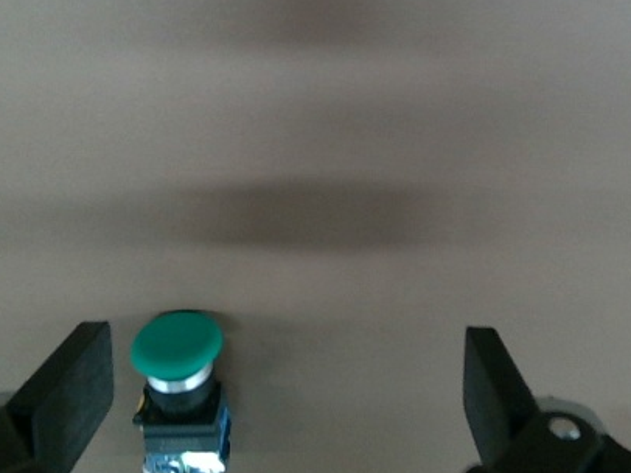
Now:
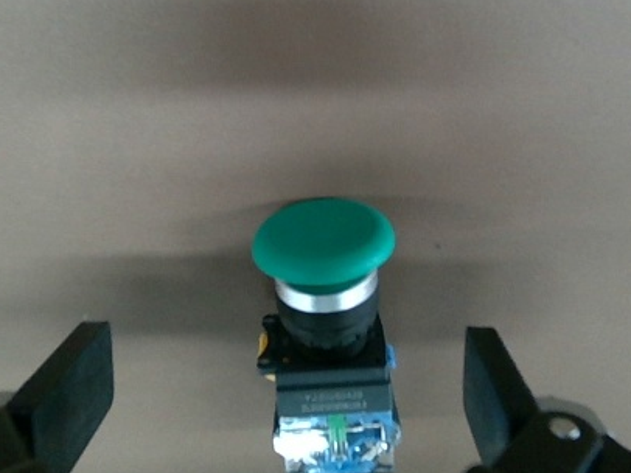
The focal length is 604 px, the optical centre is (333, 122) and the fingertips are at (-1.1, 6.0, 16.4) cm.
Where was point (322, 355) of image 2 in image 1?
[173, 417]
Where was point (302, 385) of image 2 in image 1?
[160, 434]
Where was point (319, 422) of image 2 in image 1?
[171, 457]
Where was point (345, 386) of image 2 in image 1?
[187, 436]
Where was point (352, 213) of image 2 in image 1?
[198, 328]
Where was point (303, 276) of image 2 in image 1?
[161, 371]
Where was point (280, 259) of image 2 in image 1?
[146, 361]
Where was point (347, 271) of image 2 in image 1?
[189, 367]
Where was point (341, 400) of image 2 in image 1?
[184, 444]
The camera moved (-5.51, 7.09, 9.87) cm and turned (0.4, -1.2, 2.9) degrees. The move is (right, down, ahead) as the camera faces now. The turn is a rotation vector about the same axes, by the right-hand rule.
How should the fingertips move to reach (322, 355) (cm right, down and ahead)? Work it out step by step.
Match in image 1: (173, 417)
Lens distortion: small
Without the rotation = (173, 417) rotated by (-0.4, 1.2, -2.9) degrees = (201, 428)
Parallax in x = 201 - 322 = -121 px
Pixels from centre = 201 - 333 = -132 px
Depth = (focal length * move right - pixels from centre * move ahead) / parallax = (604 * (-5.51) - (-132) * 9.87) / (-121) = (-3328.04 - (-1302.84)) / (-121) = -2025.2 / (-121) = 16.7 cm
Right of the camera = (x - centre x) * depth / focal length = (322 - 333) * 16.7 / 604 = -0.3 cm
Down from the camera = (y - centre y) * depth / focal length = (355 - 122) * 16.7 / 604 = 6.4 cm
Offset = (right, down, depth) - fingertips = (-0.3, 6.4, 16.7) - (-1.1, 6.0, 16.4) = (0.8, 0.4, 0.3) cm
Between the fingers? yes
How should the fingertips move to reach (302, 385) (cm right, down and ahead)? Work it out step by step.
Match in image 1: (160, 434)
Lens distortion: small
Without the rotation = (160, 434) rotated by (-0.4, 1.2, -2.9) degrees = (189, 446)
Parallax in x = 189 - 302 = -113 px
Pixels from centre = 189 - 333 = -144 px
Depth = (focal length * move right - pixels from centre * move ahead) / parallax = (604 * (-5.51) - (-144) * 9.87) / (-113) = (-3328.04 - (-1421.28)) / (-113) = -1906.76 / (-113) = 16.9 cm
Right of the camera = (x - centre x) * depth / focal length = (302 - 333) * 16.9 / 604 = -0.9 cm
Down from the camera = (y - centre y) * depth / focal length = (385 - 122) * 16.9 / 604 = 7.4 cm
Offset = (right, down, depth) - fingertips = (-0.9, 7.4, 16.9) - (-1.1, 6.0, 16.4) = (0.2, 1.4, 0.5) cm
Between the fingers? maybe
